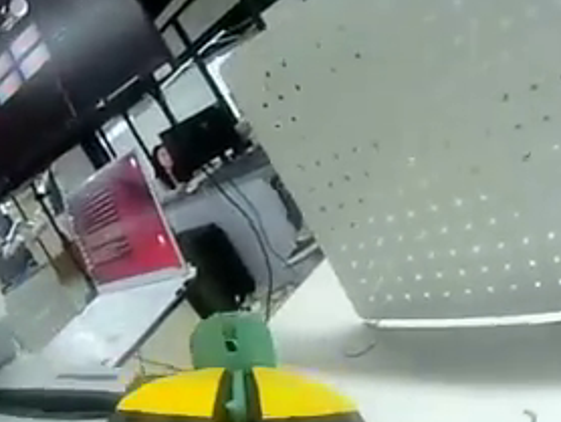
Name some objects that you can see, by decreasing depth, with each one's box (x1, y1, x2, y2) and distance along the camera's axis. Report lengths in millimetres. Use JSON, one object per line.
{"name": "black computer monitor", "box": [159, 103, 244, 182], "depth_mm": 3151}
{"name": "black office chair", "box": [176, 224, 256, 317], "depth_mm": 2652}
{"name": "laptop", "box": [44, 153, 194, 367], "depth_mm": 830}

